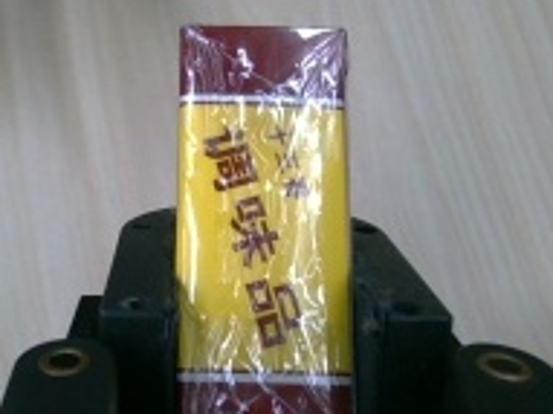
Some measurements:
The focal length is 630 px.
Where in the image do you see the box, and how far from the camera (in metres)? (262, 259), 0.086 meters
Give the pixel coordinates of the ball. I don't see a ball.
